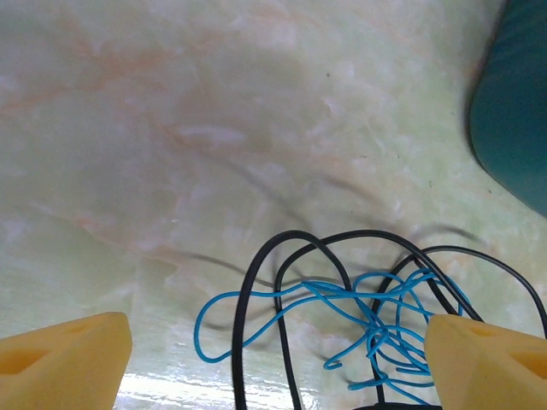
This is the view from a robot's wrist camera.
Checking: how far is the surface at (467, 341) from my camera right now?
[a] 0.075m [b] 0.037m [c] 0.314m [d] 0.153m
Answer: a
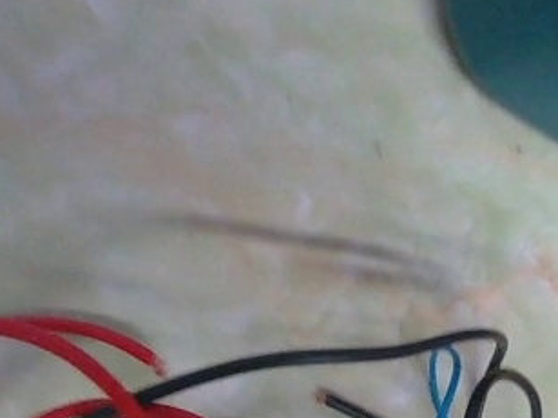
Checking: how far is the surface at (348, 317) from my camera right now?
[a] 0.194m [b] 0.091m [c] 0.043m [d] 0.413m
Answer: a
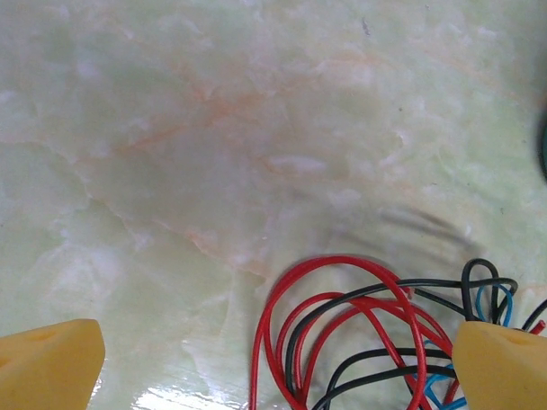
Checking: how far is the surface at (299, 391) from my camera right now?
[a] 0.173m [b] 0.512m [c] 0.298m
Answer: a
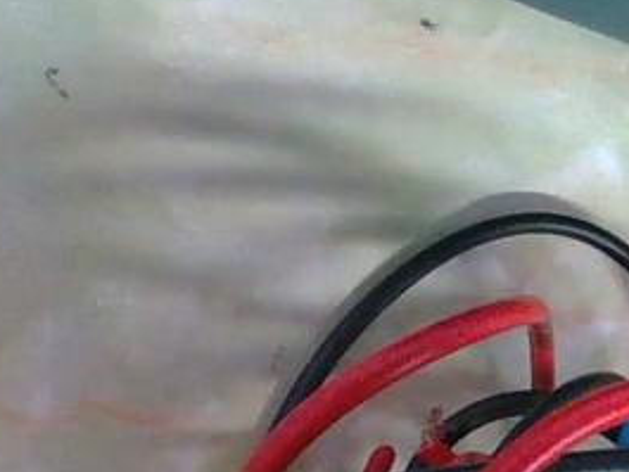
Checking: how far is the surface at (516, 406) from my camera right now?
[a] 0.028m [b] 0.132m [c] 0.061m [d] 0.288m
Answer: b
